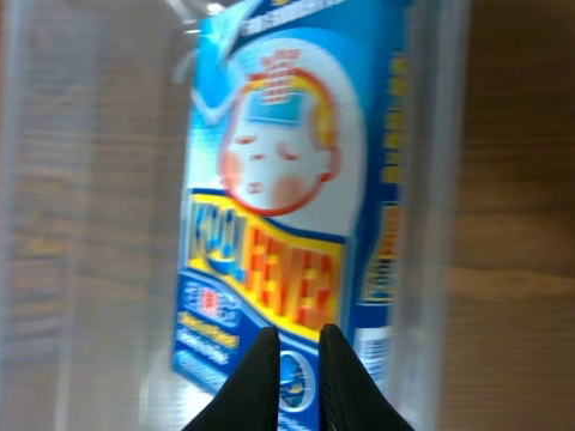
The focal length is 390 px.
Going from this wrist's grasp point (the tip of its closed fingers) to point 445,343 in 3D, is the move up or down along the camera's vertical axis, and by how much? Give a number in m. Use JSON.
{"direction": "down", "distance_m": 0.034}

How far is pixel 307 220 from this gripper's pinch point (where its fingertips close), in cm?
5.2

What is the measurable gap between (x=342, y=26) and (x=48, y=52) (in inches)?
6.99

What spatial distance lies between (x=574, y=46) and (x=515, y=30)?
1.27 inches

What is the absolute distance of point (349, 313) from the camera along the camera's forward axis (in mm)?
128

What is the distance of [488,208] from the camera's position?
0.205 meters

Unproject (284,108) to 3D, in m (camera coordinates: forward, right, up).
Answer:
(0.141, -0.001, 0.039)

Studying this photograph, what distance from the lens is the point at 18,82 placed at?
8.61 inches

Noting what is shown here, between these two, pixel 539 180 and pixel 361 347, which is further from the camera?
pixel 539 180

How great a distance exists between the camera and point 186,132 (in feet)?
0.699

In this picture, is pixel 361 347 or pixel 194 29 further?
pixel 194 29

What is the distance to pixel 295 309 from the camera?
0.138m

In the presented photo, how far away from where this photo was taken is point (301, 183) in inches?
5.38

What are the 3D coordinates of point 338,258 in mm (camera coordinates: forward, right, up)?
(130, 17, -14)

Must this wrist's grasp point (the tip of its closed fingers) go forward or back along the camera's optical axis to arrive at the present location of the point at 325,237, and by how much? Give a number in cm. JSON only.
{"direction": "forward", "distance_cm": 3.7}

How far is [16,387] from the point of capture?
222mm

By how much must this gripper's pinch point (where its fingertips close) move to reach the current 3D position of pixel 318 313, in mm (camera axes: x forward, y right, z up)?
(38, 8, 1)

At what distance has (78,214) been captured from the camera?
218 mm

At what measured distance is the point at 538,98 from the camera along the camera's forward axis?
0.202 m

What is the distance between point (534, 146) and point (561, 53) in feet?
0.170

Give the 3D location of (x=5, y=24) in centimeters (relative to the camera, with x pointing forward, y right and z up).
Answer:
(21.9, -15.7, 10.6)

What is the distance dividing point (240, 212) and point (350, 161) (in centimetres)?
5.1

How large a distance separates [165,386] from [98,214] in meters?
0.102

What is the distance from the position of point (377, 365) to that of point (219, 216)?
8.5 cm

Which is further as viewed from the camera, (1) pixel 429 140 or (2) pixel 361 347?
(1) pixel 429 140
